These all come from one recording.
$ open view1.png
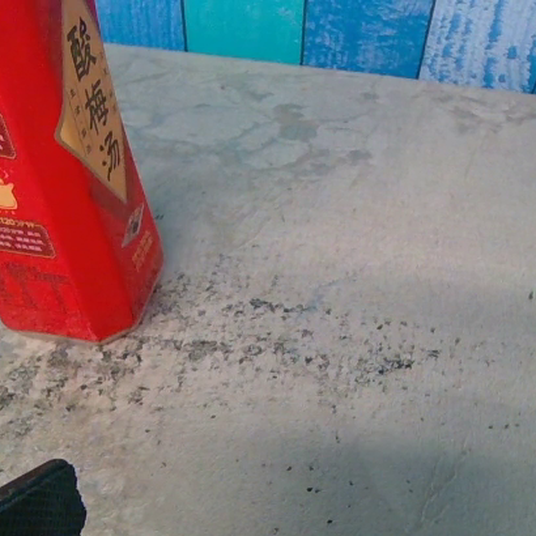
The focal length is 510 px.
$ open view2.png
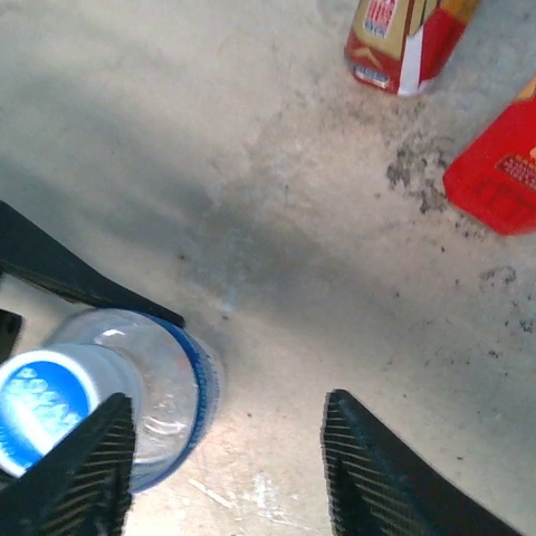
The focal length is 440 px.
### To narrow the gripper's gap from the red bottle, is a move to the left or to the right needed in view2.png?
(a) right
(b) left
(a)

